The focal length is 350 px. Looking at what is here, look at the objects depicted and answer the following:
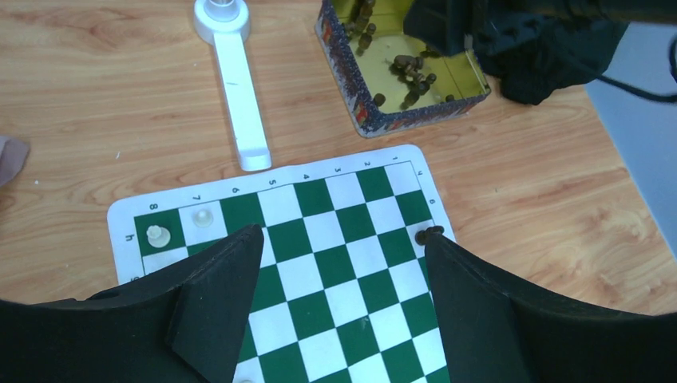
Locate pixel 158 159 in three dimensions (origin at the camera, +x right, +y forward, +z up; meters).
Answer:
(-0.178, 0.328, 0.034)

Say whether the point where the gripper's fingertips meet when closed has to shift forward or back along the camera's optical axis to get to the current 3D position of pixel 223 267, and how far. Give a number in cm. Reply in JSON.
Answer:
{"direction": "back", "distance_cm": 4.5}

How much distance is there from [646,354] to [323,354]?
0.308 metres

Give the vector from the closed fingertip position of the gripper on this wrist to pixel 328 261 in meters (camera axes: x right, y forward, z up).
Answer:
(-0.015, 0.197, -0.048)

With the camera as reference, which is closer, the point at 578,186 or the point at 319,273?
the point at 319,273

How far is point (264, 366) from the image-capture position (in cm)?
30.0

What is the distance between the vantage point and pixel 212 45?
37.3 cm

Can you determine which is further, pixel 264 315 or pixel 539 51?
pixel 539 51

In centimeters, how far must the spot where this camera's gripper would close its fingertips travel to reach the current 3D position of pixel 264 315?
20.1

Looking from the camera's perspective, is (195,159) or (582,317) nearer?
(582,317)

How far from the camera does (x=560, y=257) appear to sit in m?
0.441

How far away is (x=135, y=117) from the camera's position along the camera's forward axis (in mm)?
333

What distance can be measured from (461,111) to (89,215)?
0.417 metres

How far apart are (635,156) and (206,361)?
69.7 cm

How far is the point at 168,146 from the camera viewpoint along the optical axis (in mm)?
335

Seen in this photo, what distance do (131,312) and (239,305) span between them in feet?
0.203

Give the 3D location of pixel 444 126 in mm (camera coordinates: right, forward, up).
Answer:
(130, 450, 89)

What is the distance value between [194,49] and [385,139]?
0.773 feet

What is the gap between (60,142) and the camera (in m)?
0.306

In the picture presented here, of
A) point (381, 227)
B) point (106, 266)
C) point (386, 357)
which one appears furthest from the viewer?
point (381, 227)

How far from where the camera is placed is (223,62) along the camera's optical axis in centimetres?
35.8

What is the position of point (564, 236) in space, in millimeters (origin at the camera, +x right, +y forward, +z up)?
(293, 455, -56)

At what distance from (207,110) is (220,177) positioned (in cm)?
7.5

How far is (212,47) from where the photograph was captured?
1.251 ft

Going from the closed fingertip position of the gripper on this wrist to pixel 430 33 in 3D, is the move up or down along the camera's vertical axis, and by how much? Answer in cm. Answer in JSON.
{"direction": "up", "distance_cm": 14.0}

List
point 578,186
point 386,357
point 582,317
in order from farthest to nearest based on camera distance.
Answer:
point 578,186 → point 386,357 → point 582,317

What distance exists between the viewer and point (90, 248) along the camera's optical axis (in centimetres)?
28.9
